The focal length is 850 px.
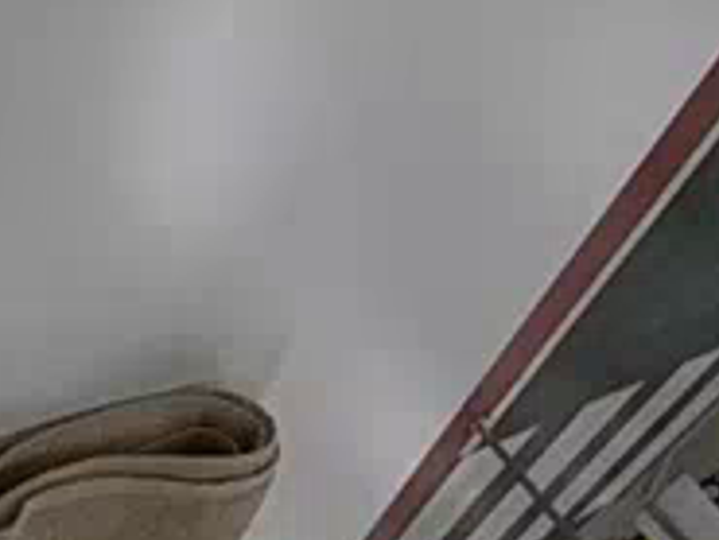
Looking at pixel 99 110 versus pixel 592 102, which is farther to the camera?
pixel 592 102

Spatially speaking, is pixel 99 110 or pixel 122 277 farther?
pixel 122 277

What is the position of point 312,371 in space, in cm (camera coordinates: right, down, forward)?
(-2.7, 5.5, 47.3)

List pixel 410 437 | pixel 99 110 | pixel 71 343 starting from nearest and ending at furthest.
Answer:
1. pixel 99 110
2. pixel 71 343
3. pixel 410 437

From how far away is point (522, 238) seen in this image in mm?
513

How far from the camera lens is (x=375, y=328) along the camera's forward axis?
48.1 cm

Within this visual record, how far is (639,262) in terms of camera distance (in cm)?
342.9

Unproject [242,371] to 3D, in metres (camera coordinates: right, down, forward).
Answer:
(-0.059, 0.050, 0.425)

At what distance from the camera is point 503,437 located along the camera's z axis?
4.071 metres

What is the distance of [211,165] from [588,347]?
369.7 cm

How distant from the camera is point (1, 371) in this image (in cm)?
30.9

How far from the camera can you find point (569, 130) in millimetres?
449

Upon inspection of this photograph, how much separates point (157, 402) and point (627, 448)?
5819mm

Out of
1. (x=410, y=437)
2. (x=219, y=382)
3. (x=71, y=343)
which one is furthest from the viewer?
(x=410, y=437)

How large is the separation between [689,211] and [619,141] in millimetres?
3046

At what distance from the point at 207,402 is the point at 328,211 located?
0.360 ft

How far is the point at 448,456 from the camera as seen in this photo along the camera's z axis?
3.801 metres

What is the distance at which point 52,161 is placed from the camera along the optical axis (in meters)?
0.251

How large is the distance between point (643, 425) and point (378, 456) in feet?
17.295

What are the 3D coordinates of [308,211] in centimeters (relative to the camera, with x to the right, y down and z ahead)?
(-2.2, -2.5, 36.0)

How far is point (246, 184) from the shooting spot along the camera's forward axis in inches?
12.58

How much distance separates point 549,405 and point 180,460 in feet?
12.771

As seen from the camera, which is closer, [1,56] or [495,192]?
[1,56]
